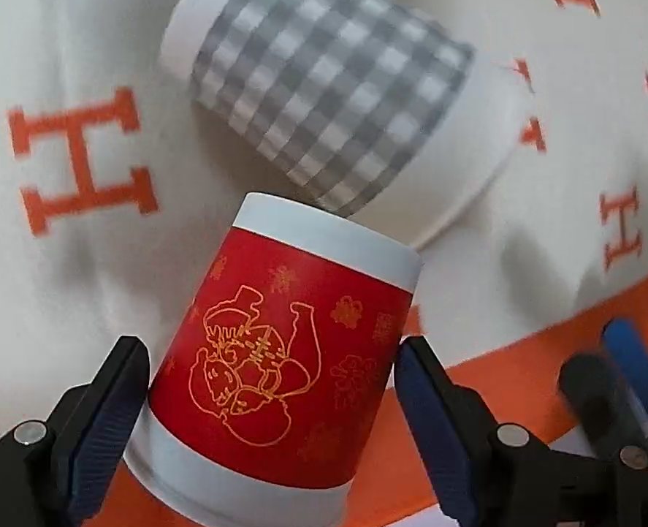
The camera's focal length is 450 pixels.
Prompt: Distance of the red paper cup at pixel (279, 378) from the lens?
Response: 9.4 centimeters

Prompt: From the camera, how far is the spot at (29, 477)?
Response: 5.9 centimeters

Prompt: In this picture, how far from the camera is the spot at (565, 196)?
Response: 21.9 centimeters

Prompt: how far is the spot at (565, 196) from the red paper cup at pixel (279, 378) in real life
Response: 19.8 centimeters

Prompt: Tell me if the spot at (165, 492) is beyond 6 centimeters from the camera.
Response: Yes

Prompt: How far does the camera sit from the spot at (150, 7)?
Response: 14.0 centimeters

